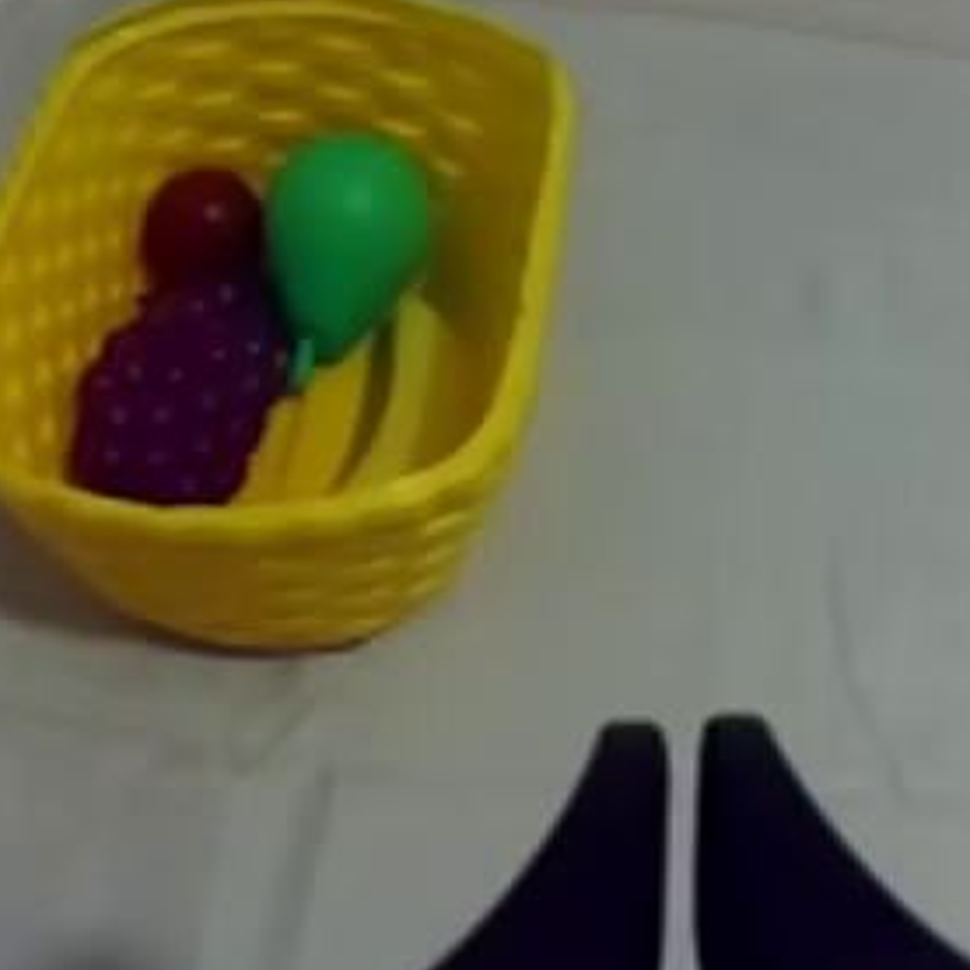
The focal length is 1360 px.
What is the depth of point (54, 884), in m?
0.395
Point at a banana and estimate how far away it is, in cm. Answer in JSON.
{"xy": [411, 393], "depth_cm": 49.8}
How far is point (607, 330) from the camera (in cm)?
53.9
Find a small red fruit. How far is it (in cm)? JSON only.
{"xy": [197, 222], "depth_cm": 47.9}
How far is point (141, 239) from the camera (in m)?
0.488
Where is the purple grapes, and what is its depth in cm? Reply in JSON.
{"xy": [176, 397], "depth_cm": 43.4}
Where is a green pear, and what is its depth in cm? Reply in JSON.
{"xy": [344, 229], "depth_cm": 46.6}
